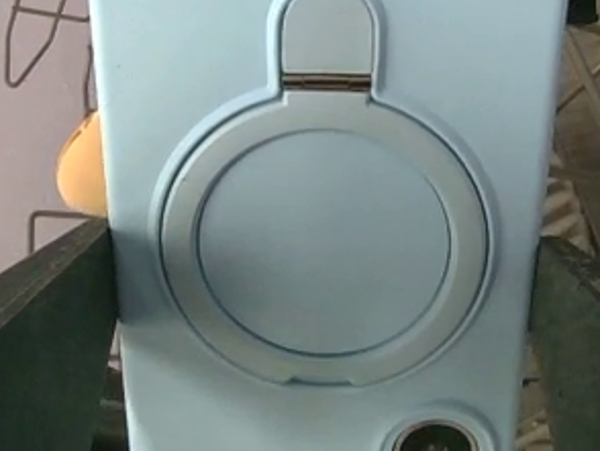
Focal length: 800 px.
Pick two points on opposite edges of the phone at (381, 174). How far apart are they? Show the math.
True size ≈ 7.4 cm
Opposite edges: (104, 169), (545, 178)
Size in pixels = √((545 − 104)² + (178 − 169)²) = 441 px
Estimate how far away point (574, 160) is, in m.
0.44
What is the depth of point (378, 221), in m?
0.14
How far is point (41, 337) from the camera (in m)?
0.11
